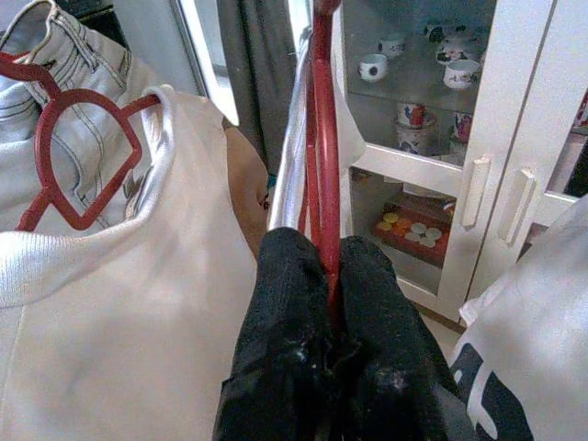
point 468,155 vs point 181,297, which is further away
point 468,155
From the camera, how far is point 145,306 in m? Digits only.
0.244
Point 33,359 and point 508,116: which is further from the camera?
point 508,116
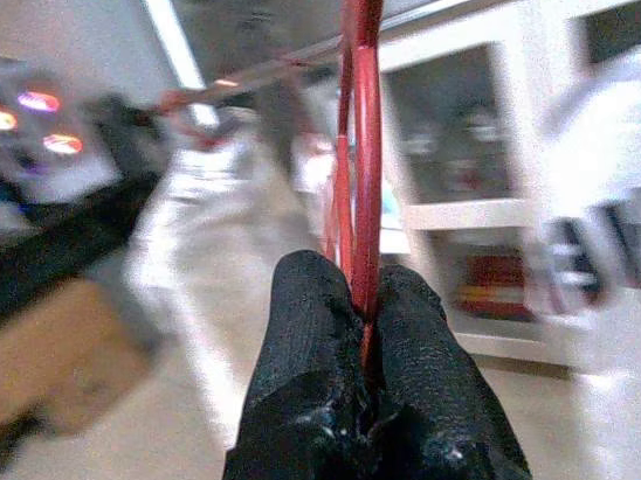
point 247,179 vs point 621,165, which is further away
point 247,179
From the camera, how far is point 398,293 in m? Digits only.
0.082
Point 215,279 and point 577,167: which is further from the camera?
point 215,279
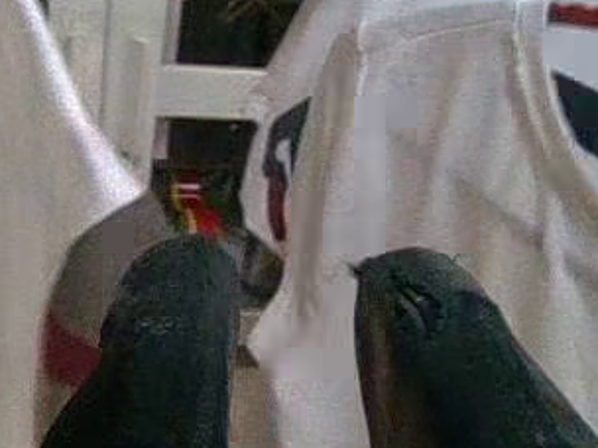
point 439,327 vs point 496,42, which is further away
point 496,42
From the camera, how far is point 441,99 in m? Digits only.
0.330
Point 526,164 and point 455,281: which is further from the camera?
point 526,164
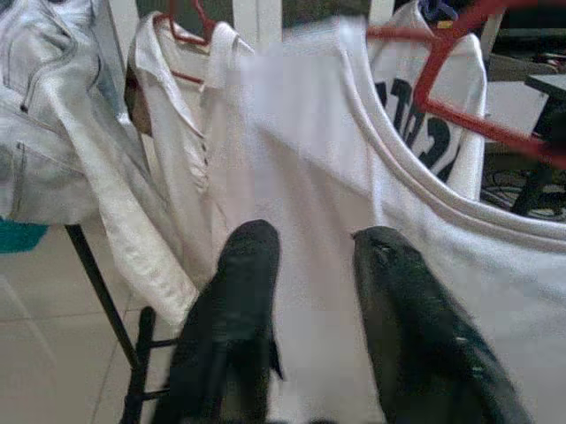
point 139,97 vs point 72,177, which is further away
point 139,97
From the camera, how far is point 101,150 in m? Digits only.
0.418
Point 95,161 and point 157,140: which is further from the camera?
point 157,140
